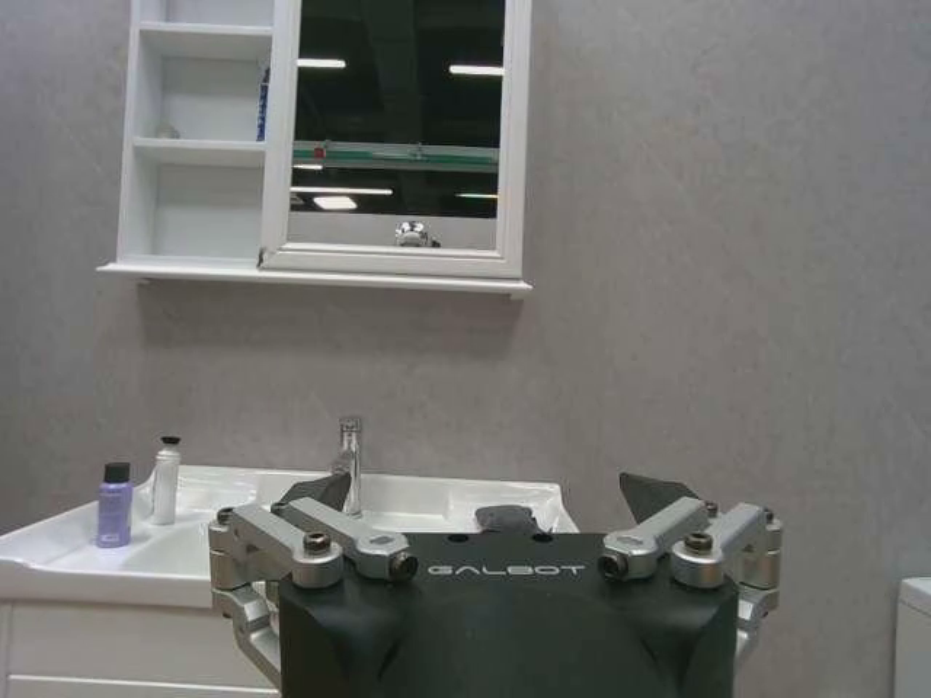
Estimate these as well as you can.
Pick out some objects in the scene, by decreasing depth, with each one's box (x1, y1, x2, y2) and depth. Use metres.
- white mirror cabinet: [100, 0, 531, 297]; 1.014 m
- chrome faucet: [332, 416, 362, 516]; 0.993 m
- dark gray cloth: [476, 505, 543, 535]; 0.917 m
- white bottle: [150, 436, 180, 525]; 0.915 m
- purple bottle: [96, 462, 132, 548]; 0.804 m
- white sink: [0, 465, 578, 608]; 0.745 m

